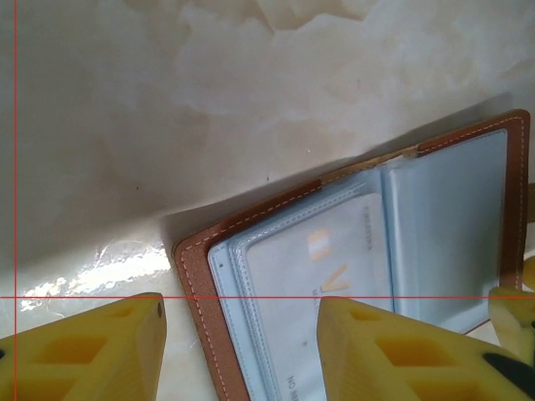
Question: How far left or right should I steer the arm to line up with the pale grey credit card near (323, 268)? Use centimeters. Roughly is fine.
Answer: 3 cm right

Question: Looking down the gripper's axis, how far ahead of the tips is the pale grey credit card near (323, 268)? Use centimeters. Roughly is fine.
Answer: around 3 cm

